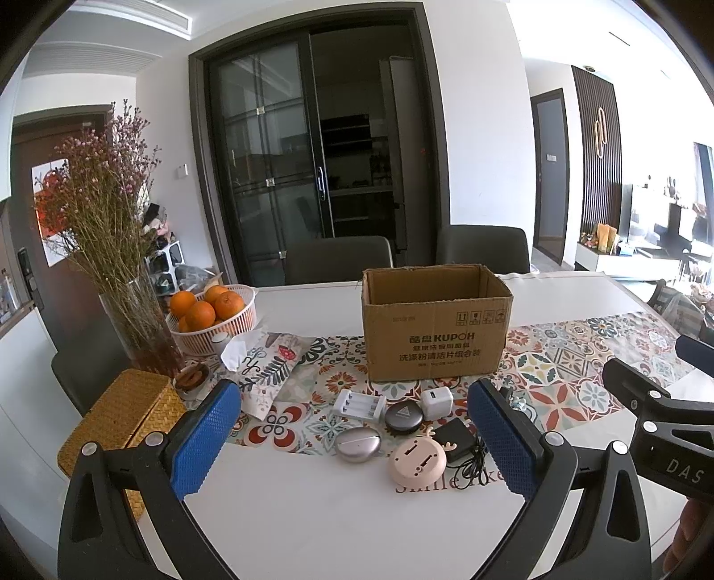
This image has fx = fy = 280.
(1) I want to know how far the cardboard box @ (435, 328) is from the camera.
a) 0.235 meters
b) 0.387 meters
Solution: b) 0.387 meters
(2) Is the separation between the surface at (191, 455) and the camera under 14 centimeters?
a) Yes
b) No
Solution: a) Yes
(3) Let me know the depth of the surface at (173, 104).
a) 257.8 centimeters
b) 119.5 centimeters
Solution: b) 119.5 centimeters
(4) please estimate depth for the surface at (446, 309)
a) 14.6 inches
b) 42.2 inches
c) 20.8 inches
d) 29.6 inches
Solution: a) 14.6 inches
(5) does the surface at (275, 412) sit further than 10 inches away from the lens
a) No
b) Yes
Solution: b) Yes
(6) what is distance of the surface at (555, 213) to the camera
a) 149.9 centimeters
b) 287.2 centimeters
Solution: b) 287.2 centimeters
